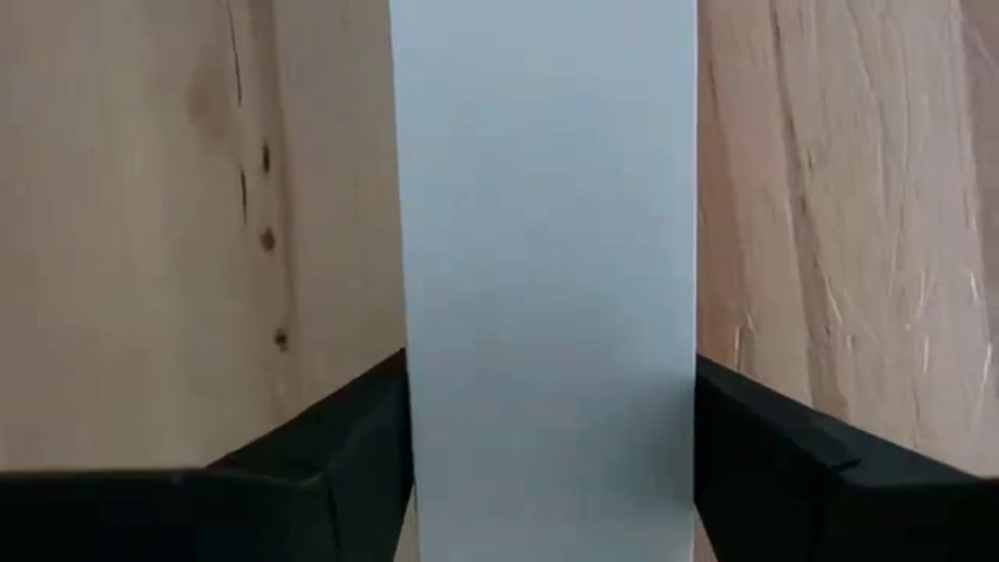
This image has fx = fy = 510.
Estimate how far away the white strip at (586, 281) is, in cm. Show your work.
Physical size ≈ 4.6 cm
Edge pixels: (406, 281), (693, 281)
Size in pixels = 693 − 406 = 287 px
Distance = focal length × physical size ÷ size in pixels = 510 × 4.6 ÷ 287 = 8.2 cm
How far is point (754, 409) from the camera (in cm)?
7.4
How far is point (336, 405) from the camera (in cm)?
7.5
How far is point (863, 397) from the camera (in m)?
0.12
